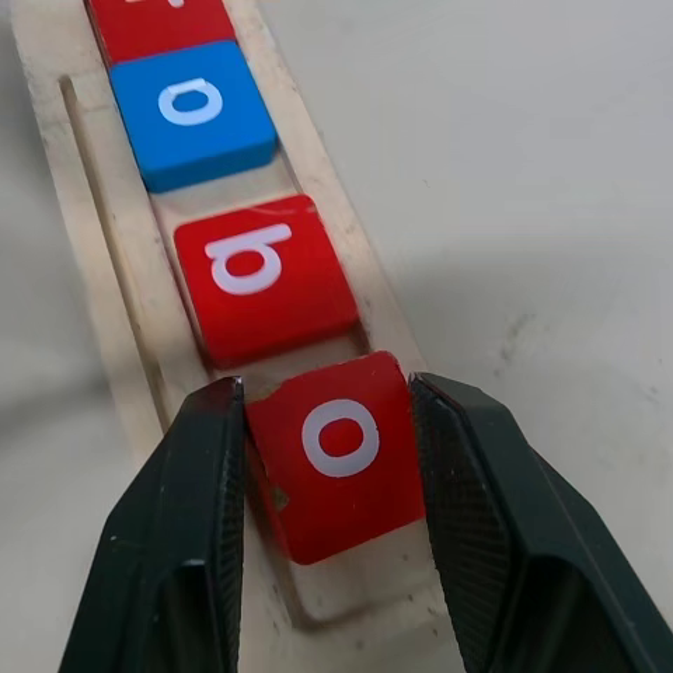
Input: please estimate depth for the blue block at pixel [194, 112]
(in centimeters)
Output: Depth: 12.3 centimeters.
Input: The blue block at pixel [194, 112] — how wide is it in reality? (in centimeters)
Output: Close to 3.1 centimeters.
